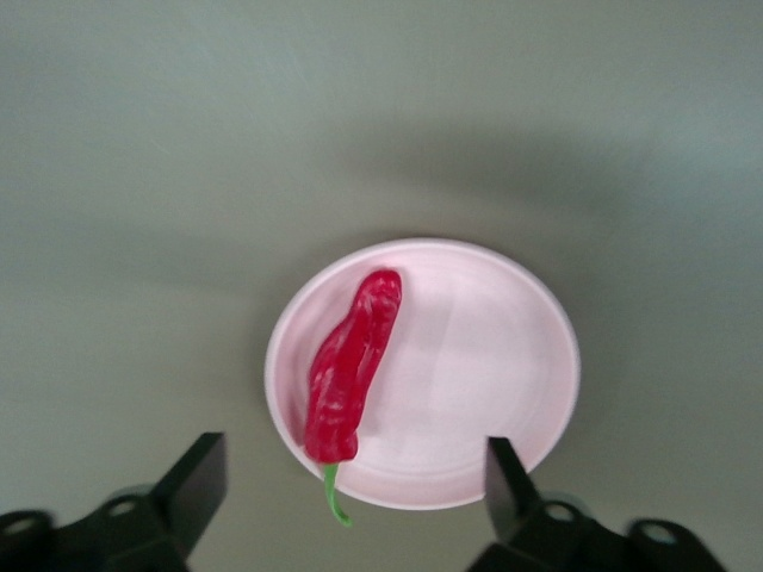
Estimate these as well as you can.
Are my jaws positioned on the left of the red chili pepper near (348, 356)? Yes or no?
no
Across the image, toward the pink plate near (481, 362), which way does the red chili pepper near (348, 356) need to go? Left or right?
right
